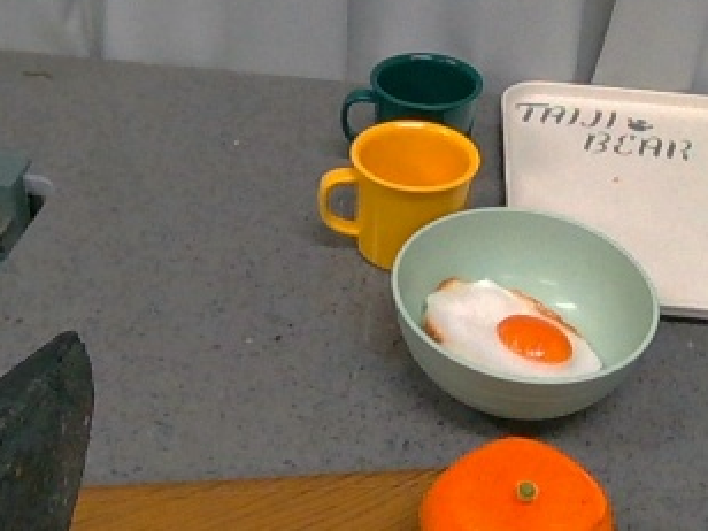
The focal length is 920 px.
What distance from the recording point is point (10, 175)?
0.627 m

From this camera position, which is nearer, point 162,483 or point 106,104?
point 162,483

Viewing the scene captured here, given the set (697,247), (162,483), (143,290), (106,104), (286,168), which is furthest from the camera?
(106,104)

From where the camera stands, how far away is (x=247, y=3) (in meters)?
0.732

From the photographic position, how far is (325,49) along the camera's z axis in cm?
74.8

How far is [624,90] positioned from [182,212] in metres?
0.371

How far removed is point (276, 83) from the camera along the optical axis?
2.493 ft

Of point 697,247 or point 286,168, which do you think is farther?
point 286,168

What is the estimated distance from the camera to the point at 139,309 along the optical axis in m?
0.527

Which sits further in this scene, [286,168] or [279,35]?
[279,35]

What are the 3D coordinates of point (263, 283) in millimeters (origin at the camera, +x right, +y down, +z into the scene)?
(-54, 10, 550)

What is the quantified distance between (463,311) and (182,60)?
401 millimetres

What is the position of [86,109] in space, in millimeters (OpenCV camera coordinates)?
(-210, -123, 718)

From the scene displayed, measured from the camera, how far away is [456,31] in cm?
73.1

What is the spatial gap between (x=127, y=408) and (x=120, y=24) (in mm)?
409

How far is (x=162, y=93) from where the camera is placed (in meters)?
0.742

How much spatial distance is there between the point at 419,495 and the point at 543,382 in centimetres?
7.5

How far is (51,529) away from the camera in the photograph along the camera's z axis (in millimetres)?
93

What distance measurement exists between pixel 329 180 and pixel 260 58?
0.847 feet

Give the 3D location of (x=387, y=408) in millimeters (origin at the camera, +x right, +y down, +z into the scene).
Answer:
(17, 72, 474)

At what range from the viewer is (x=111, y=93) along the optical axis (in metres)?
0.739

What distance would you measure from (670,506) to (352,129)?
352 mm

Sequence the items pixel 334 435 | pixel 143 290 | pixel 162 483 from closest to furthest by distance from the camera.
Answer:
pixel 162 483, pixel 334 435, pixel 143 290
